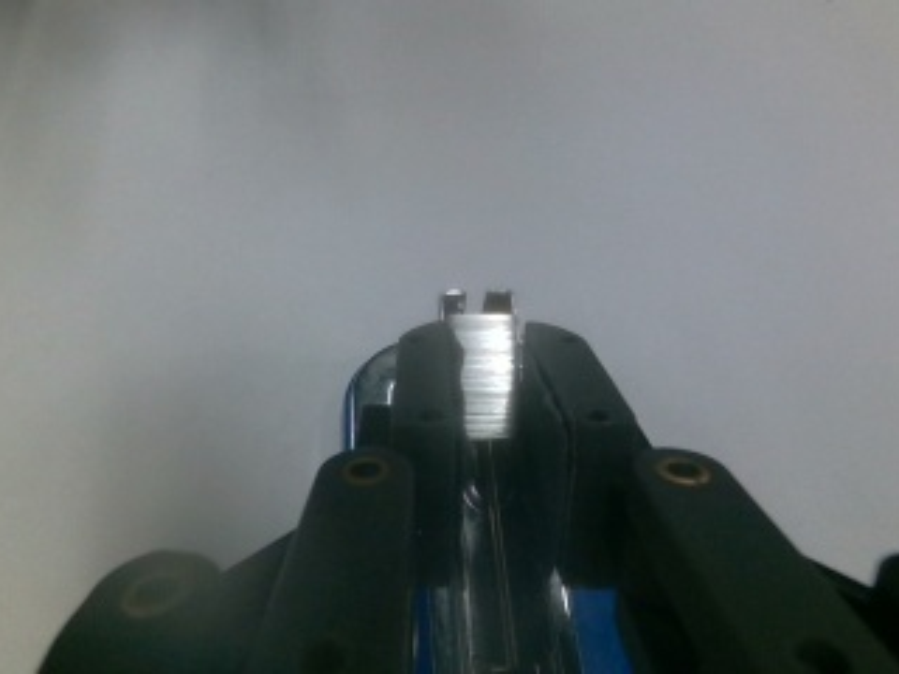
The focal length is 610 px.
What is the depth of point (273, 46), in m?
0.226
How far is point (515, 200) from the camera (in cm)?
18.7
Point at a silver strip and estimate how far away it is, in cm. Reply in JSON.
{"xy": [484, 377], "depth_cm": 9.6}
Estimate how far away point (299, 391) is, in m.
0.152
